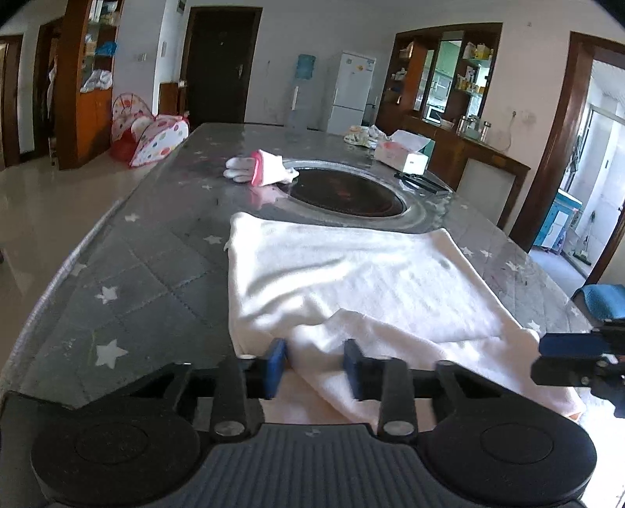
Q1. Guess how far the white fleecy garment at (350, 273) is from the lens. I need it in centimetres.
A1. 27.9

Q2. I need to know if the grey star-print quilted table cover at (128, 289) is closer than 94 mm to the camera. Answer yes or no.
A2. no

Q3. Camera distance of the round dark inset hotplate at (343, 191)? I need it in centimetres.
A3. 49.4

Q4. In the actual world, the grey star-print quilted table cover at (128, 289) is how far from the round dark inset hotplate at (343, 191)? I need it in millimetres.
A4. 385

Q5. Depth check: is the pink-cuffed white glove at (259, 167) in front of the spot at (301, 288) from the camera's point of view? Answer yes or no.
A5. no

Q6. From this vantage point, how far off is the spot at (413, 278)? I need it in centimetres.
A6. 29.4

